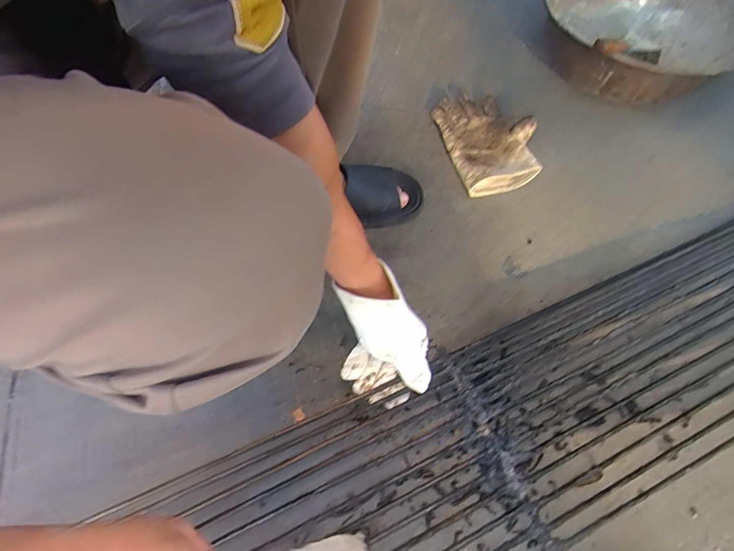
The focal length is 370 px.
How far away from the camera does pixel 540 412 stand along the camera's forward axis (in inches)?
18.03

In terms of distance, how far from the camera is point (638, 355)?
0.48 meters

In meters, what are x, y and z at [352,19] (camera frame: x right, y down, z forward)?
(-0.014, -0.249, 0.364)

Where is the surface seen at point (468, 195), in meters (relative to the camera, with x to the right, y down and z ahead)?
(0.166, -0.131, 0.617)

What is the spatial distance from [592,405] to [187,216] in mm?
491

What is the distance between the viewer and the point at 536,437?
1.500 feet

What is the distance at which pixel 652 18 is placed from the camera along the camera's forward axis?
79.8cm

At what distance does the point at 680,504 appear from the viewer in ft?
1.38

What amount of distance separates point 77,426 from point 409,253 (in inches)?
19.41

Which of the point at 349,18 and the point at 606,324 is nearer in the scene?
the point at 349,18

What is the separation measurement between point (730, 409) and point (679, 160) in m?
0.52

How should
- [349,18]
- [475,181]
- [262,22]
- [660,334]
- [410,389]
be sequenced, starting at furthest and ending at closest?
[475,181]
[660,334]
[410,389]
[349,18]
[262,22]

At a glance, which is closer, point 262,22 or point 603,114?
point 262,22

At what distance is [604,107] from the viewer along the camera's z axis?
74.2 cm

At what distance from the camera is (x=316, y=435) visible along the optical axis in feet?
1.47

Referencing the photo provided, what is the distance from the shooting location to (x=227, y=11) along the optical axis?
212 millimetres

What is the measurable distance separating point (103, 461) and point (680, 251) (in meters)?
0.82

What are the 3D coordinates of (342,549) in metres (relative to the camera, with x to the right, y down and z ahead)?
(-0.024, 0.264, 0.361)

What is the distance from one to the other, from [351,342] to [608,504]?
13.39 inches

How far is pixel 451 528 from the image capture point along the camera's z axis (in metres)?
0.42

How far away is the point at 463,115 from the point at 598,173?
32.4 cm

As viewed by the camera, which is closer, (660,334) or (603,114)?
(660,334)

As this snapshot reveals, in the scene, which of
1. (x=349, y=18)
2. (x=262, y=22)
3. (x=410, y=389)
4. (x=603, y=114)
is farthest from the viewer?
(x=603, y=114)
